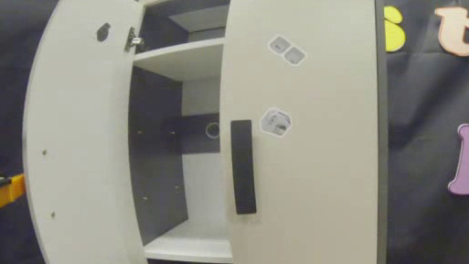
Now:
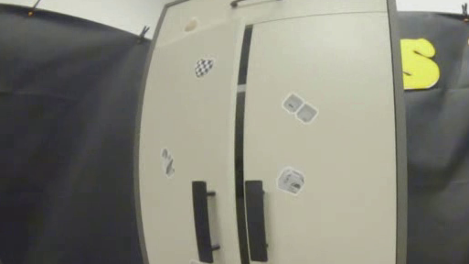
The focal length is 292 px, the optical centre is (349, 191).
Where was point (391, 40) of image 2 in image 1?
[376, 5]
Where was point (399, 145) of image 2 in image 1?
[380, 96]
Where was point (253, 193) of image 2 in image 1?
[241, 140]
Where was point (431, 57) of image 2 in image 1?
[398, 23]
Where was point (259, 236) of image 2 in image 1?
[248, 184]
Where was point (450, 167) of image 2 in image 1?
[412, 126]
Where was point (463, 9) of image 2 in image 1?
out of view
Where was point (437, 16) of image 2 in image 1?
out of view
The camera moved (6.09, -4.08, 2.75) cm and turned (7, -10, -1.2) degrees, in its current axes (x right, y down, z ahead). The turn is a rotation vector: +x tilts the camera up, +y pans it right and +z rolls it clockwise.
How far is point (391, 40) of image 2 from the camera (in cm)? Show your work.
Same point in image 1: (376, 5)
Lens distortion: too large to triangulate
Depth ≈ 42.7 cm
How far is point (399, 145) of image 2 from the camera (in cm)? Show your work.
Same point in image 1: (380, 96)
Lens distortion: too large to triangulate
Depth ≈ 44.2 cm
